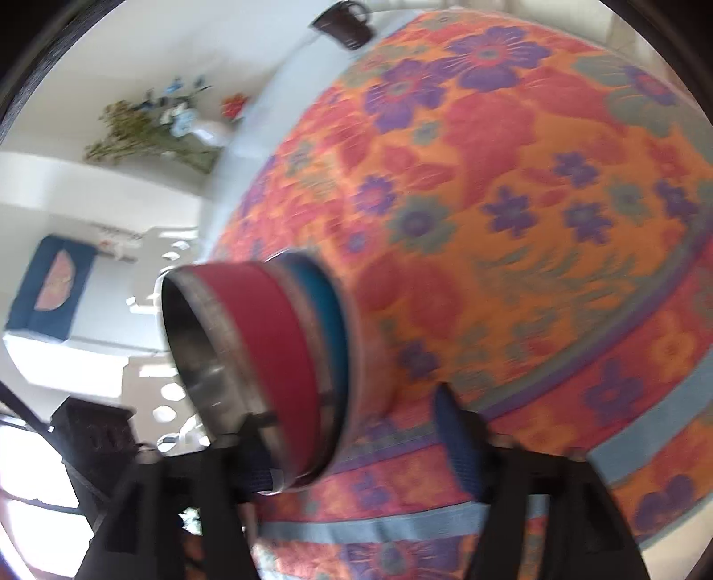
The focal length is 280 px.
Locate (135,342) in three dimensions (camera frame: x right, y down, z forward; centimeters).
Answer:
(-92.2, 11.3, 85.6)

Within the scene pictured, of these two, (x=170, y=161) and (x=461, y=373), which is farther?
(x=170, y=161)

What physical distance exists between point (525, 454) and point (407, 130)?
0.718ft

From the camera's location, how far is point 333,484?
172 millimetres

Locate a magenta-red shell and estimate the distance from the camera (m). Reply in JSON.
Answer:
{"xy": [272, 352], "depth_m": 0.094}

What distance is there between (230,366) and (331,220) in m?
0.17

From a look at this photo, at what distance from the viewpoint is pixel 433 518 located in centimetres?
11.8

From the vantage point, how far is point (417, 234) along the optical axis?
15.9 centimetres

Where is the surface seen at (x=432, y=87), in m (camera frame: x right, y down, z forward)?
(0.062, -0.190, 0.165)

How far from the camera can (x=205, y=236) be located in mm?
581

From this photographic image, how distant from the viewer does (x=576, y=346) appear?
0.09 m

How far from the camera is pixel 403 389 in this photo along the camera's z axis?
15.0 cm

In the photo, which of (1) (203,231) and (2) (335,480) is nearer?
(2) (335,480)

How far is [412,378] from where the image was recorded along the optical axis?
0.483 feet

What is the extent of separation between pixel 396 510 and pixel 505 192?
0.633 ft

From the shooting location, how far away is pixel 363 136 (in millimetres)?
212

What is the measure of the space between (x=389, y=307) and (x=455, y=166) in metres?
0.10

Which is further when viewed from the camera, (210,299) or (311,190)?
(311,190)

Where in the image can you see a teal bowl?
(327, 307)
